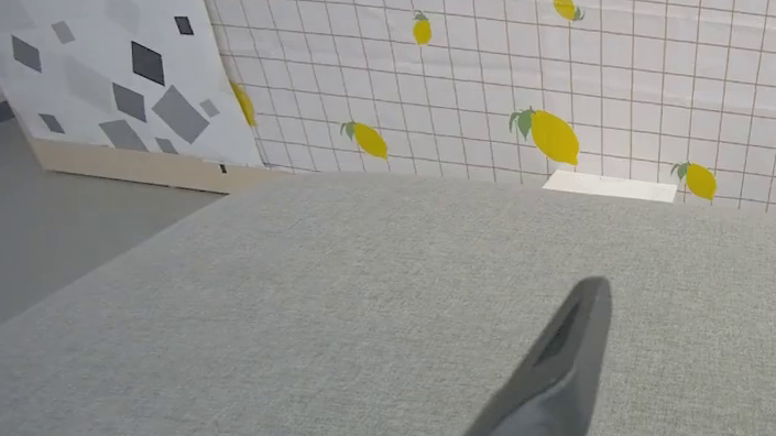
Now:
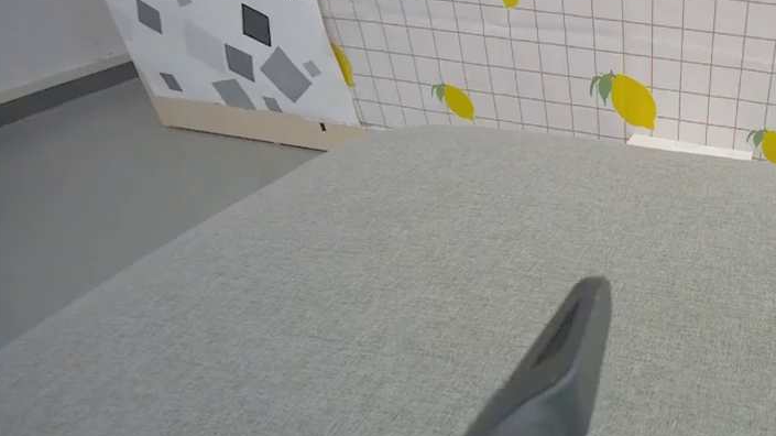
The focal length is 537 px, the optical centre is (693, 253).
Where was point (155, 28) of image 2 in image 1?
[34, 66]
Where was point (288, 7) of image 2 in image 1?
[183, 44]
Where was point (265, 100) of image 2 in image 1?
[159, 142]
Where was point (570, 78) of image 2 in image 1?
[488, 115]
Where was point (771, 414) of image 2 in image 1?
out of view
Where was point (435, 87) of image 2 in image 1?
[344, 125]
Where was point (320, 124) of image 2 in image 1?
[220, 166]
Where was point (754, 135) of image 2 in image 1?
[678, 169]
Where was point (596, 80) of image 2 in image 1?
[515, 117]
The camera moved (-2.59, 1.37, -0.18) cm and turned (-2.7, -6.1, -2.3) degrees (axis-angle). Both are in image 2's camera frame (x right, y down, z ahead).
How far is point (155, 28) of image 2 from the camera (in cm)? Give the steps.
Same point in image 1: (34, 66)
Lens distortion: too large to triangulate
Estimated depth ≈ 102.5 cm
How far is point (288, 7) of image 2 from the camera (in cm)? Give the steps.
Same point in image 1: (183, 44)
Lens distortion: too large to triangulate
Estimated depth ≈ 94.1 cm
